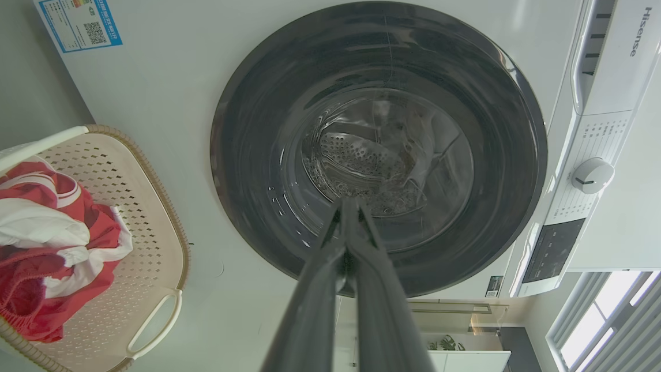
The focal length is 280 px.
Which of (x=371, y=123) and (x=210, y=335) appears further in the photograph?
(x=210, y=335)

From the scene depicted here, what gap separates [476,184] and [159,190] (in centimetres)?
48.8

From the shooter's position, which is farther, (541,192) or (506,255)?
(506,255)

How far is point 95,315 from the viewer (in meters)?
0.425

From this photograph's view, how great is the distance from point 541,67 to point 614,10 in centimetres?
9.6

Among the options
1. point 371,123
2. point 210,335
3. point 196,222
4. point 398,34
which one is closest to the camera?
point 398,34

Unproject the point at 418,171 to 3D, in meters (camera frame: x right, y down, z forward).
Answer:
(0.147, -0.024, 0.458)

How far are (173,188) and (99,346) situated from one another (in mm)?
261

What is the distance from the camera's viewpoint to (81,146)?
374 mm

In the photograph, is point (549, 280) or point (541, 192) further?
point (549, 280)

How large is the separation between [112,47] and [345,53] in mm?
340

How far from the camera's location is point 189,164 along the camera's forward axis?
1.575ft

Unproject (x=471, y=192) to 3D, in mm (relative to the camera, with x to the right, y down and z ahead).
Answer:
(219, 10, 419)

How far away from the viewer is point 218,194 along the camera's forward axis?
0.451m

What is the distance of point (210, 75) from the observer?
404mm

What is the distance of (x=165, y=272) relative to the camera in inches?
19.31

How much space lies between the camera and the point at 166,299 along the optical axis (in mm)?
468

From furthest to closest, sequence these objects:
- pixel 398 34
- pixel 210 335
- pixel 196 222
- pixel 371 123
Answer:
pixel 210 335 → pixel 196 222 → pixel 371 123 → pixel 398 34

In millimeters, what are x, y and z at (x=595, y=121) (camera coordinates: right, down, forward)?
(377, -92, 367)

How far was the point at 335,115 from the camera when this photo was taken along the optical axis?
433 mm

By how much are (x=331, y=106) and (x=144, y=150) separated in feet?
1.078

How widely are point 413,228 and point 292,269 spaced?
0.242 metres

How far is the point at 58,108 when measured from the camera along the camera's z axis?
0.453 metres
